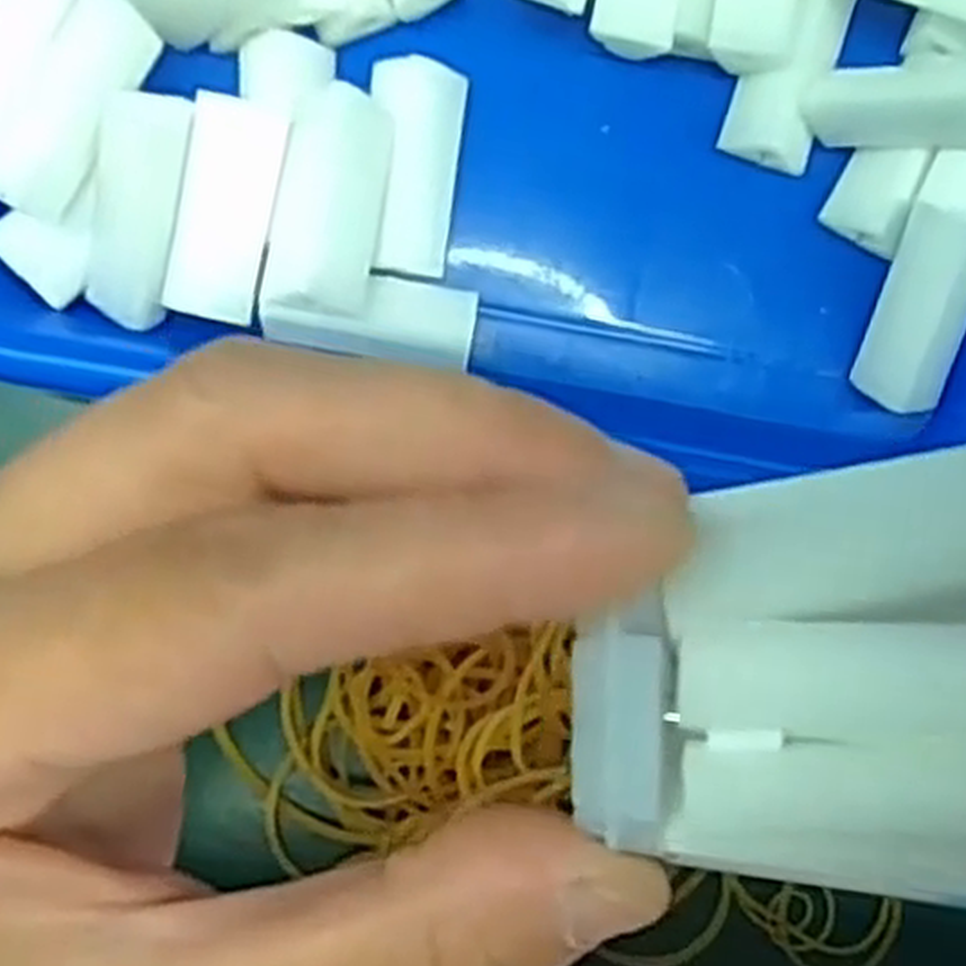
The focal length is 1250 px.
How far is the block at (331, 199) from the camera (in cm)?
26.5
